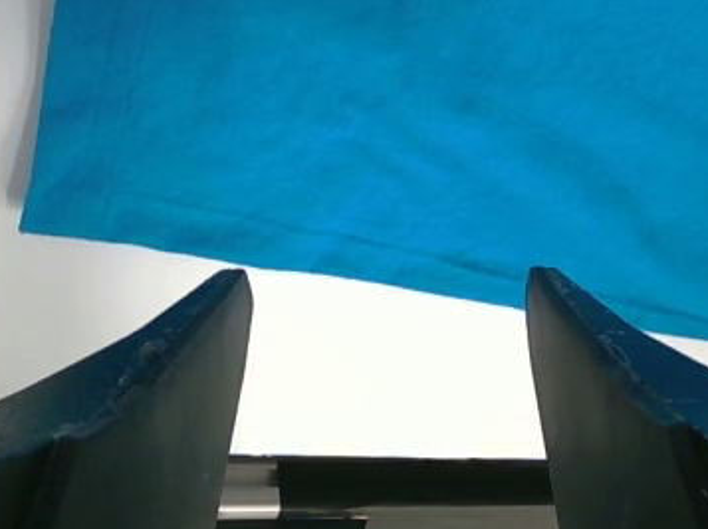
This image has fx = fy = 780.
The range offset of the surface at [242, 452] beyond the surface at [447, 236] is 80 millimetres.
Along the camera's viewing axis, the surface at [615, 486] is 91 millimetres out.
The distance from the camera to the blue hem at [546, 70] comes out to 191 millimetres.
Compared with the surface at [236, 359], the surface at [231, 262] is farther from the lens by 91 millimetres.
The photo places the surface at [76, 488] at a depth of 71 millimetres.
